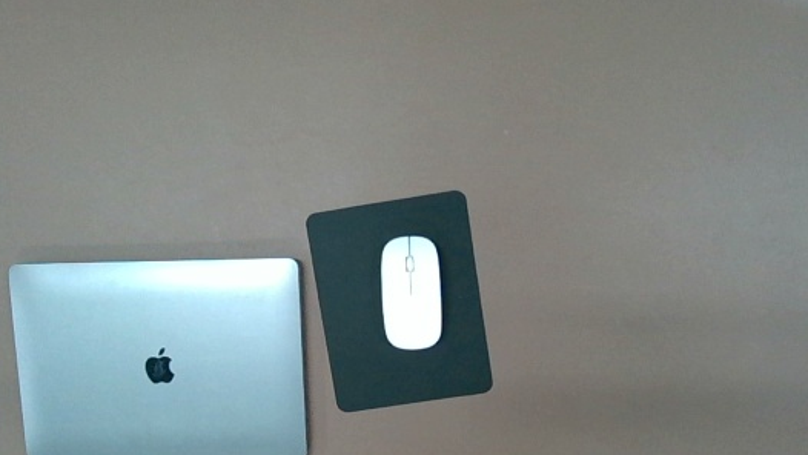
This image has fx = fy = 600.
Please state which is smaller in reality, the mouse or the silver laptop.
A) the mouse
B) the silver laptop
A
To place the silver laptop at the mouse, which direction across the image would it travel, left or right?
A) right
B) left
A
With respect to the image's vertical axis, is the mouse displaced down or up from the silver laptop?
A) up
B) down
A
